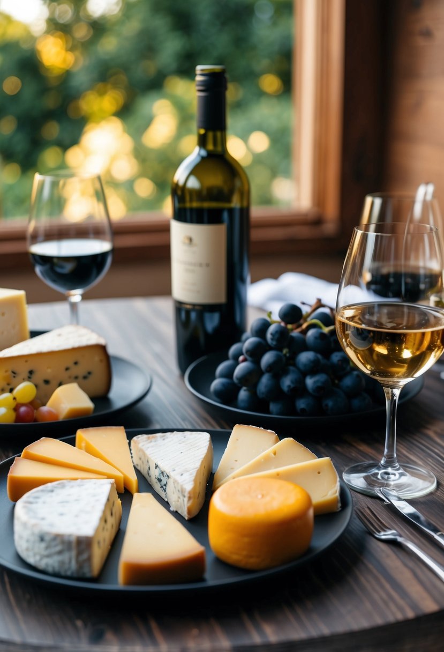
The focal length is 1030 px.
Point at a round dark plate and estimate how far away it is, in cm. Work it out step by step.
Location: (263, 419)
Edges: (186, 384), (412, 398)
Size in pixels = √((412 - 186)² + (398 - 384)²) = 226 px
Actual size ≈ 21.6 cm
Depth = focal length × actual size / size in pixels = 1030 × 21.6 / 226 = 98.4 cm
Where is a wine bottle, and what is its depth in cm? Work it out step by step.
Location: (210, 232)
Edges: (207, 353), (212, 66)
Size in pixels = √((212 - 207)² + (353 - 66)²) = 287 px
Actual size ≈ 29.4 cm
Depth = focal length × actual size / size in pixels = 1030 × 29.4 / 287 = 105.5 cm
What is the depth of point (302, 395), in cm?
94.2
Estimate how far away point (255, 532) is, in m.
0.72
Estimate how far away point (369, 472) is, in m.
0.86
